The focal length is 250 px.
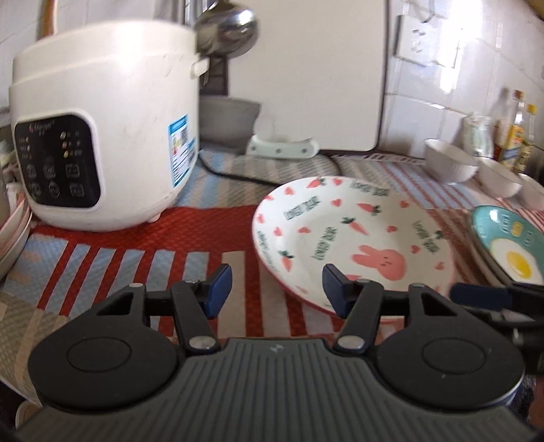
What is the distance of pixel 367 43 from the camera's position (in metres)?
0.340

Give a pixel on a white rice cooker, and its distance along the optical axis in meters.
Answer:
[101, 135], 0.162 meters

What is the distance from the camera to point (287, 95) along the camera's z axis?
38.1 cm

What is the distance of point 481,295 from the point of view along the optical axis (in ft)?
0.468

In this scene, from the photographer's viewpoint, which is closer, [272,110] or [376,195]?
[376,195]

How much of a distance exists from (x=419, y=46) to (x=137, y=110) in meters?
0.500

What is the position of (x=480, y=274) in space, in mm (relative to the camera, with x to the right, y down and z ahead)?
(246, 77, 220)

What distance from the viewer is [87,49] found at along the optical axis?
125 mm

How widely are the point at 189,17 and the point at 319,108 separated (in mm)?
270

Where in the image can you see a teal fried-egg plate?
(509,244)

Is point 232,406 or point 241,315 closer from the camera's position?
point 232,406

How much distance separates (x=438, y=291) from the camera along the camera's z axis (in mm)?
177

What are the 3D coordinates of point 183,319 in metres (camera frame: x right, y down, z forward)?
(-0.028, 0.034, 0.070)

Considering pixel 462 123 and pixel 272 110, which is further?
pixel 462 123

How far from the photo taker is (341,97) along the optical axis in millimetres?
389

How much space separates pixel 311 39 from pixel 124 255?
0.397m

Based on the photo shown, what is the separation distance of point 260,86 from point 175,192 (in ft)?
0.745

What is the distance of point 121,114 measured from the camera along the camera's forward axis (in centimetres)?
16.6

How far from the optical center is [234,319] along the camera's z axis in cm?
17.9
